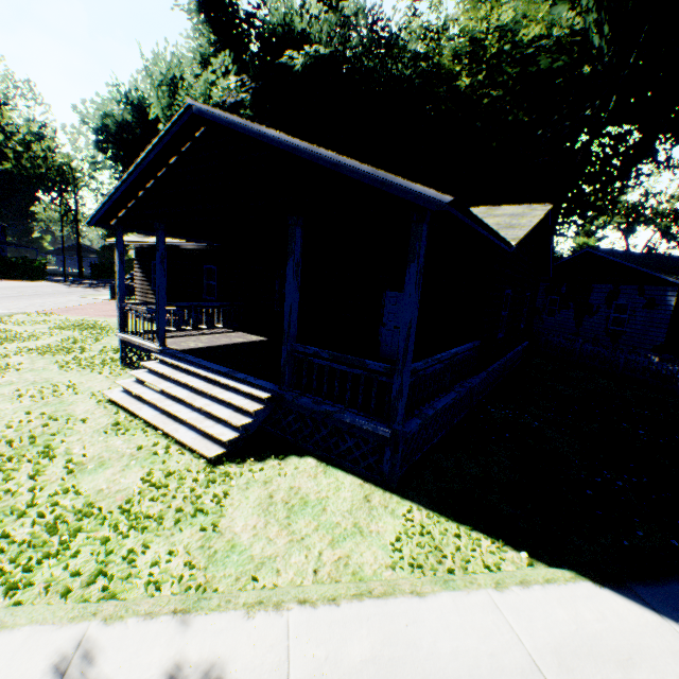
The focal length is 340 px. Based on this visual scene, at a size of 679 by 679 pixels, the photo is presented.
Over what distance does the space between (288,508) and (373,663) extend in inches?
91.5

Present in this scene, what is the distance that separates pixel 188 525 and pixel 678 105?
30548 millimetres

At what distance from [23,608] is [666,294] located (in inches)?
961

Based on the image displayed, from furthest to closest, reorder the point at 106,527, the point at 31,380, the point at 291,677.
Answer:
the point at 31,380 → the point at 106,527 → the point at 291,677

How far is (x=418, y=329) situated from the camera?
10398mm

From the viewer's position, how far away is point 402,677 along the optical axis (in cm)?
290

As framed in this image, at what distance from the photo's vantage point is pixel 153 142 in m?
7.79

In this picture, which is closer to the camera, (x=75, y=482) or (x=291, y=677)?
(x=291, y=677)

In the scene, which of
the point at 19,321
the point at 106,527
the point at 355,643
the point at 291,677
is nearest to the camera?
the point at 291,677

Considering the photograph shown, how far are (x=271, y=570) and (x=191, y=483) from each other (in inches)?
86.0

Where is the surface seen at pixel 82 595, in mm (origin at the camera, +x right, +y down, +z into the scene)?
(-2605, 2594, 3438)

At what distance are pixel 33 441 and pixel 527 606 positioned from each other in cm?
803

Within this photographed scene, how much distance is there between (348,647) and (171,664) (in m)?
1.52

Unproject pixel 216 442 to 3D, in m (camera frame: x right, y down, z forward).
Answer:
(-2.31, 1.95, 6.41)

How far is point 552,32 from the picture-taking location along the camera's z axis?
14117 millimetres

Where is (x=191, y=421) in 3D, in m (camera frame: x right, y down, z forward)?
(-2.94, 1.63, 6.75)

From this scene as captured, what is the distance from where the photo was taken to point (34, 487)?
4938 millimetres

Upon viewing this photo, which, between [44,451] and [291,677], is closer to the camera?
[291,677]

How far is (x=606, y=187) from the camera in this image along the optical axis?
68.4 ft

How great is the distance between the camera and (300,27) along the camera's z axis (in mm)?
19328

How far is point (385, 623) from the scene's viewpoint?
11.0ft

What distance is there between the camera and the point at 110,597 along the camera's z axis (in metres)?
3.44

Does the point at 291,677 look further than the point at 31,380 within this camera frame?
No
